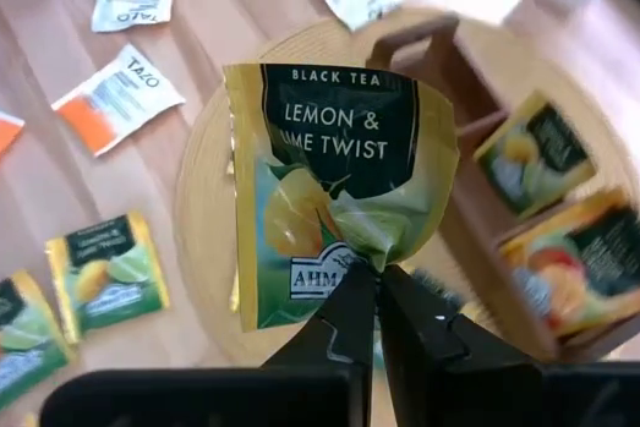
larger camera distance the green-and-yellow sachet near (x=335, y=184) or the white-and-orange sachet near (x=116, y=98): The white-and-orange sachet
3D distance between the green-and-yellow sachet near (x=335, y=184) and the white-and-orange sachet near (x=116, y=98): 293 millimetres
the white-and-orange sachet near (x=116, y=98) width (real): 82 millimetres
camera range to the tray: 256 millimetres
